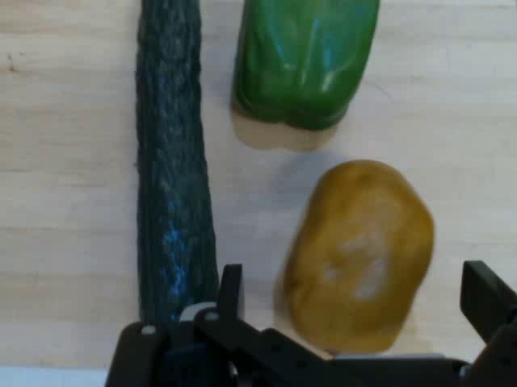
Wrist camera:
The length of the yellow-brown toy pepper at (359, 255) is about 8.8 centimetres.
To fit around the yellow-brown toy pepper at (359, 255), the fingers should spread 5.7 centimetres.
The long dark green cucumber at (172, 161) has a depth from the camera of 23.9 centimetres.
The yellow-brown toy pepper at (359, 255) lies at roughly 20.5 centimetres from the camera.
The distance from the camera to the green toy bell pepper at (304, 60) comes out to 22.9 centimetres.
